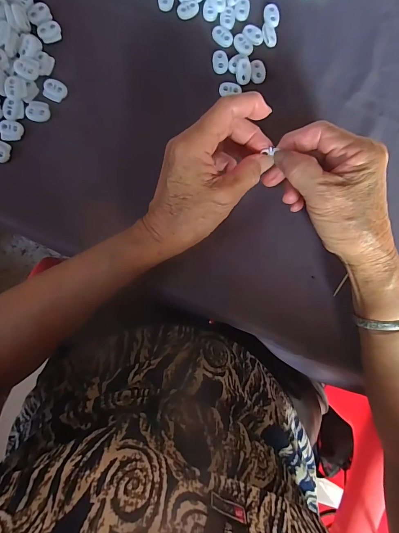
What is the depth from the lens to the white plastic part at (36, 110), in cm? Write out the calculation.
Opposite edges: (25, 112), (50, 112)
True size across the line of sight: about 2.5 cm
Size in the image = 50 - 25 = 25 px
Focal length: about 310 px
Depth = focal length * true size / size in the image = 310 * 2.5 / 25 = 31.0 cm
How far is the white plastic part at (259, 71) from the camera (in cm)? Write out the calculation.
Opposite edges: (257, 59), (258, 84)
True size across the line of sight: about 2.5 cm
Size in the image = sqrt((258 - 257)^2 + (84 - 59)^2) = 25 px
Depth = focal length * true size / size in the image = 310 * 2.5 / 25 = 31.0 cm
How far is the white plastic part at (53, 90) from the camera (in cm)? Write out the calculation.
Opposite edges: (42, 91), (67, 91)
True size across the line of sight: about 2.5 cm
Size in the image = 67 - 42 = 25 px
Depth = focal length * true size / size in the image = 310 * 2.5 / 25 = 31.0 cm
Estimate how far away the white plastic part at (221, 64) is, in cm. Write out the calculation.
Opposite edges: (219, 50), (219, 74)
True size across the line of sight: about 2.5 cm
Size in the image = 74 - 50 = 24 px
Depth = focal length * true size / size in the image = 310 * 2.5 / 24 = 32.3 cm
